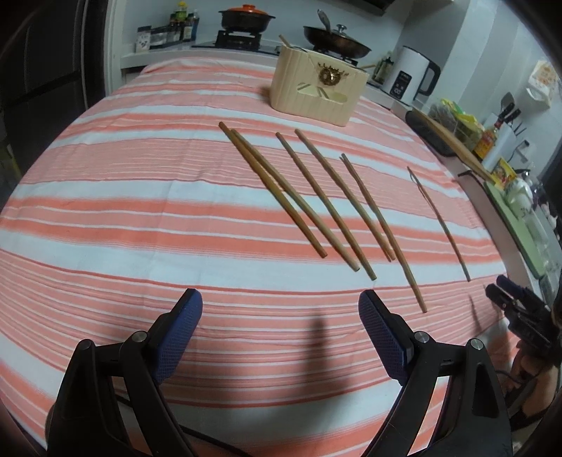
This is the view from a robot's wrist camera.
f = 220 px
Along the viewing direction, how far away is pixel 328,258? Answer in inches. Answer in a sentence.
The camera sees pixel 328,258 at a depth of 7.2 inches.
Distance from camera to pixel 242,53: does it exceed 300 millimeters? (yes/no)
Yes.
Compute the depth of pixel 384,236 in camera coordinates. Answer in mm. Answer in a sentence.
From the lens, pixel 384,236 is about 218 millimeters away.
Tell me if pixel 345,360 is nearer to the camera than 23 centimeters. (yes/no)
Yes.
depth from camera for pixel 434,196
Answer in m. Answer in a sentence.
Pixel 434,196 sits 0.320 meters from the camera.
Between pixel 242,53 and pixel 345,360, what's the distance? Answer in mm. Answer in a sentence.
Pixel 242,53 and pixel 345,360 sit about 774 millimeters from each other.
